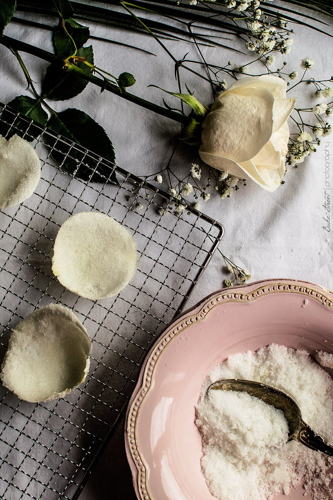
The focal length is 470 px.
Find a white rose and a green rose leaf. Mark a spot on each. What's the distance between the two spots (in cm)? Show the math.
White rose: pixel (249, 131), depth ~ 23.5 cm
Green rose leaf: pixel (86, 141), depth ~ 26.3 cm
Difference in the image plane ~ 8.6 cm
Depth difference = 26.3 - 23.5 = 2.8 cm
Distance = sqrt(difference in the image plane**2 + depth difference**2) = sqrt(8.6**2 + 2.8**2) = 9.0 cm
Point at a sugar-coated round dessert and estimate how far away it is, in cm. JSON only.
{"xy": [94, 256], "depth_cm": 25.6}
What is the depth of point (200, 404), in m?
0.250
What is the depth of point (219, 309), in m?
0.236
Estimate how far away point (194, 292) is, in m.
0.275
